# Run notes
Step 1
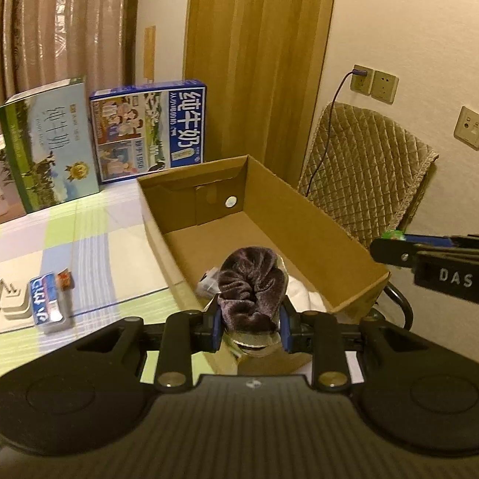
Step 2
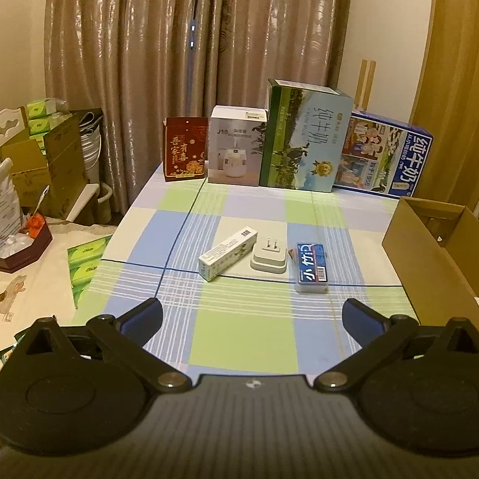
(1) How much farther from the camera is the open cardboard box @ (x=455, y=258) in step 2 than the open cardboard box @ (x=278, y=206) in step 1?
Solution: 78 millimeters
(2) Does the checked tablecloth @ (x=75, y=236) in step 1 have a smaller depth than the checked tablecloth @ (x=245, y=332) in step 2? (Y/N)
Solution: N
